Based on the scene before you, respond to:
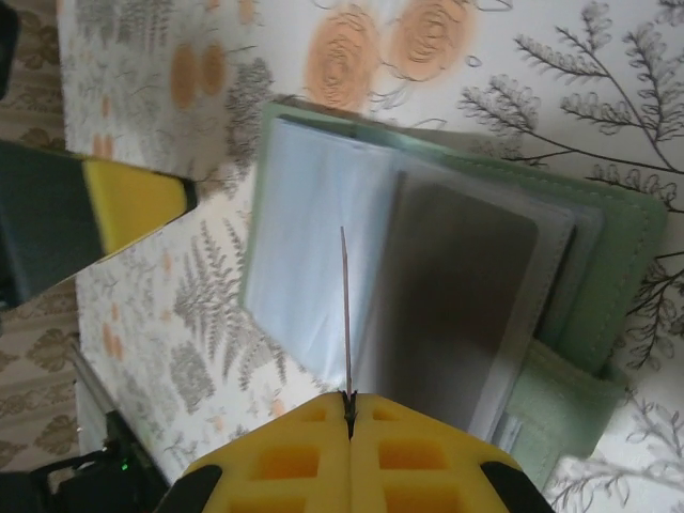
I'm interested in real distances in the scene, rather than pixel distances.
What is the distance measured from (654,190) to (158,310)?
33.1cm

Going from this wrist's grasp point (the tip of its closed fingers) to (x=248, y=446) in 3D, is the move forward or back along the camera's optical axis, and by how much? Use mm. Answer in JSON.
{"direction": "back", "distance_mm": 25}

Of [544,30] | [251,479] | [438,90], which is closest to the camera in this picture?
[251,479]

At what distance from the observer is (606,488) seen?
106mm

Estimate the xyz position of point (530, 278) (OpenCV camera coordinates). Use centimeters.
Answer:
(4.5, 0.5, 10.0)

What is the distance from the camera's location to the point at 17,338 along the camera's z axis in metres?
0.577

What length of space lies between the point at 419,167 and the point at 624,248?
0.186 feet

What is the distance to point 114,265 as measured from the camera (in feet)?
1.357

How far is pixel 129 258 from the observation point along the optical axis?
374 millimetres

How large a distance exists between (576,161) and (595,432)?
0.216 feet

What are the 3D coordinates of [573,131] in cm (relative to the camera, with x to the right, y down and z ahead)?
(5.7, -3.1, 10.4)

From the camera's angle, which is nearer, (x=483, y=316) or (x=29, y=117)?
(x=483, y=316)

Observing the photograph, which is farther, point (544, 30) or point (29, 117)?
point (29, 117)

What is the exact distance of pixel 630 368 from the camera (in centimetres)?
10.0

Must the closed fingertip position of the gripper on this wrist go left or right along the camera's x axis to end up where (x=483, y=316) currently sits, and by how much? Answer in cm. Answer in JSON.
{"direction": "right", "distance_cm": 3.6}

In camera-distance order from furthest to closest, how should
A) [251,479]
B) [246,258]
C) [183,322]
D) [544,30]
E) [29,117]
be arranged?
[29,117]
[183,322]
[246,258]
[544,30]
[251,479]

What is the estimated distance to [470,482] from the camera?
58mm

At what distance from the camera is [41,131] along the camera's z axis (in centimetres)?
55.2

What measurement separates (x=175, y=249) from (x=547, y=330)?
25.8 cm

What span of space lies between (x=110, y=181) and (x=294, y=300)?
0.084 m

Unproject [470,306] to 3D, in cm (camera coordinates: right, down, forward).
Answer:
(3.4, 1.4, 11.4)

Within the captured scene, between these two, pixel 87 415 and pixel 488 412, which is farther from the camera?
pixel 87 415

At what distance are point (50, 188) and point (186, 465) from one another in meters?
0.256

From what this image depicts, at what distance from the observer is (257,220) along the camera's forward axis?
19.3cm

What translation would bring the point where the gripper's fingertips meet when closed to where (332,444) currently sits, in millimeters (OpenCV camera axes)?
(-3, -5, -25)

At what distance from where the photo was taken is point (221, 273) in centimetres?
24.7

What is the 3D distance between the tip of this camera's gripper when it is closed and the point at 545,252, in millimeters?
58
